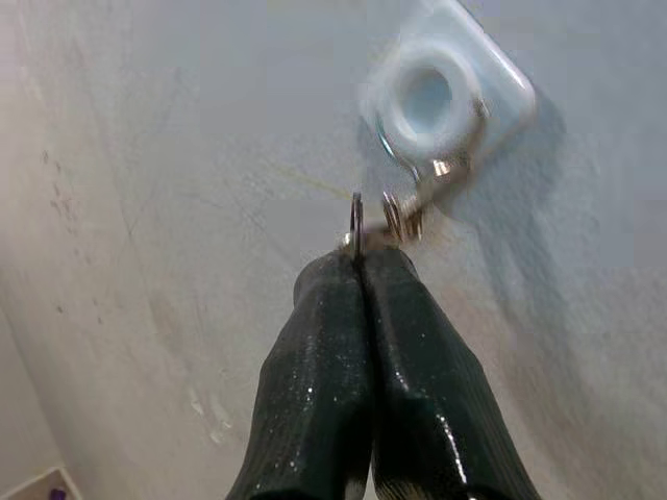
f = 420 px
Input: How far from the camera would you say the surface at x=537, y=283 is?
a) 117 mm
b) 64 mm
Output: a
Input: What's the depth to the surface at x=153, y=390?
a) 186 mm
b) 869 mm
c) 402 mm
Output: c
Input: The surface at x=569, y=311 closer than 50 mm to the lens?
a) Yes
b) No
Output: b
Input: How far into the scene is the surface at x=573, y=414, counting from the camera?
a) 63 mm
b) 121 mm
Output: b
